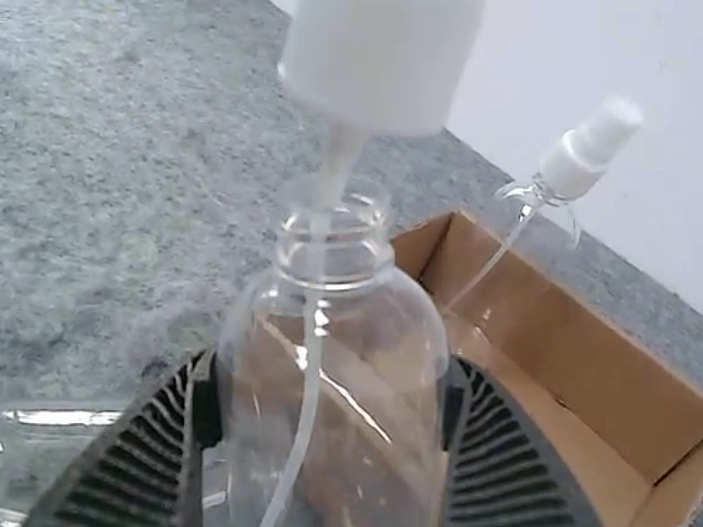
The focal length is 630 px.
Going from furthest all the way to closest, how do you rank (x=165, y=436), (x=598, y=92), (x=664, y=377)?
1. (x=598, y=92)
2. (x=664, y=377)
3. (x=165, y=436)

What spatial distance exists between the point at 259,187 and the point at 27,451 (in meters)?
0.211

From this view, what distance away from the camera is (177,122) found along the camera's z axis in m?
0.404

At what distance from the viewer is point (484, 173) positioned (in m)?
0.501

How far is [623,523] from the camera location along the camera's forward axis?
278 millimetres

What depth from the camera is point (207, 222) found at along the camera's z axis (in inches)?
13.52

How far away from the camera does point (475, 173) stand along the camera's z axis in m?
0.497

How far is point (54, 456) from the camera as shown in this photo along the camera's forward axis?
0.214 m

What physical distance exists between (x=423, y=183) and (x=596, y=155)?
8.73 inches

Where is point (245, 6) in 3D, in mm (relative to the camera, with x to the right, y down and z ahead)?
(-99, -239, 580)

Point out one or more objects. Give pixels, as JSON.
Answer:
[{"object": "clear bottle", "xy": [331, 350]}]

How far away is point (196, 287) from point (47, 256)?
67 millimetres

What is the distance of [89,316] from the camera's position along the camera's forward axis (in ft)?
0.869

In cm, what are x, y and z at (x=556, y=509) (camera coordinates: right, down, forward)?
(2.7, 3.3, 8.7)

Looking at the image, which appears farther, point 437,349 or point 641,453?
point 641,453

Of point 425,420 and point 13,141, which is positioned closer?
point 425,420

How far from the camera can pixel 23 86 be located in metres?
0.372

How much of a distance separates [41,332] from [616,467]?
0.259 meters
